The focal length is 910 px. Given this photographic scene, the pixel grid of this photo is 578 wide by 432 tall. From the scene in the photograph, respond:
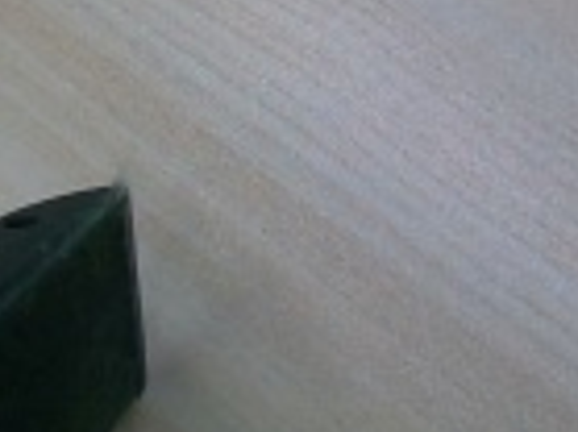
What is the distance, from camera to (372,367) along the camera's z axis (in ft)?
0.338

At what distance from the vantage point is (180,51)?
0.124 meters

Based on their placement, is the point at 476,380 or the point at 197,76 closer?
the point at 476,380

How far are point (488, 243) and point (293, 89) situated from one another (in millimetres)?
33

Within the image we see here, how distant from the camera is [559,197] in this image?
0.106m

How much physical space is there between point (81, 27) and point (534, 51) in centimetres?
6.1

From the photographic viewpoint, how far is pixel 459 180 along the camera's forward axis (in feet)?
0.358

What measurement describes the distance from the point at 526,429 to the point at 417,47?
0.051 metres

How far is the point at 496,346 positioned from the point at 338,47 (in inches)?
1.77

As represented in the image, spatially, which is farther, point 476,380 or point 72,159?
point 72,159

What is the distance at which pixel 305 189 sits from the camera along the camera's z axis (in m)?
0.113

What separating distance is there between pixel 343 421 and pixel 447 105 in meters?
0.041

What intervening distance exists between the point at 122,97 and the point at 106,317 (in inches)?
1.81

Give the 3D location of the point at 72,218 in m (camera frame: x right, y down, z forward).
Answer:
(-0.017, 0.000, 0.080)

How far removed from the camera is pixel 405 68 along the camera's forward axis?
116 mm

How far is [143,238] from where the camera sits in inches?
4.52

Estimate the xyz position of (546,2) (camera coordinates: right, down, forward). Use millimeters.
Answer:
(34, -29, 116)

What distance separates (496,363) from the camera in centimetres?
10.0

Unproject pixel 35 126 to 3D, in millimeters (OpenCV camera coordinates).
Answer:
(-31, -12, 124)

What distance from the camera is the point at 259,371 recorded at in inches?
4.16
